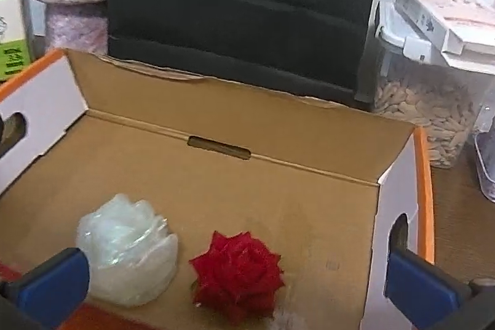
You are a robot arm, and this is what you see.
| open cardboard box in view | yes |
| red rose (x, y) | <238, 277> |
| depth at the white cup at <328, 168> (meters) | not in view |
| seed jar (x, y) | <429, 101> |
